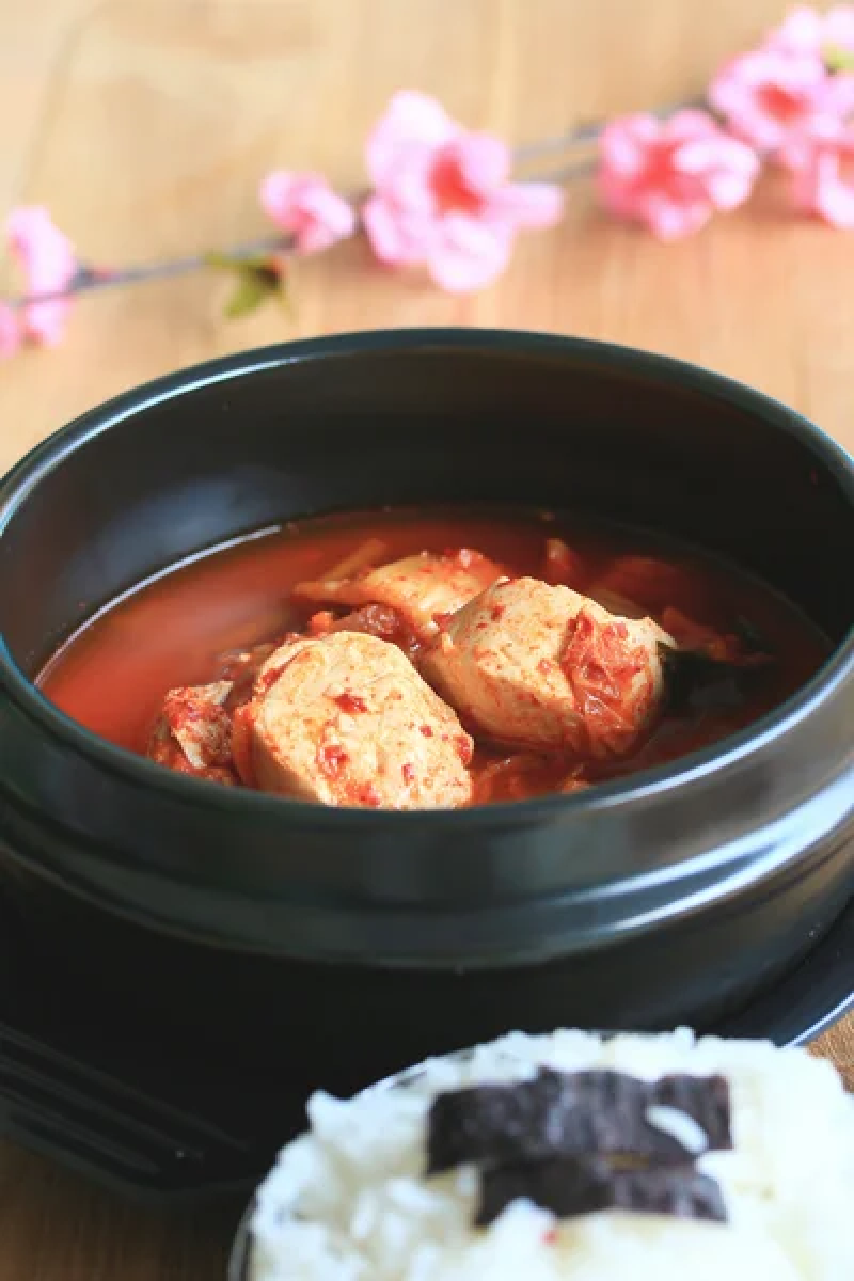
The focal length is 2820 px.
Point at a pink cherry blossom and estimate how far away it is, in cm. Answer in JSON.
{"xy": [447, 195], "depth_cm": 63.0}
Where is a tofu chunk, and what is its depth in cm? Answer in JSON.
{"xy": [549, 669], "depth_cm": 42.4}
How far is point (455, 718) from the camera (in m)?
0.42
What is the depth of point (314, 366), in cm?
47.3
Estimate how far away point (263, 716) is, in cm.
40.9
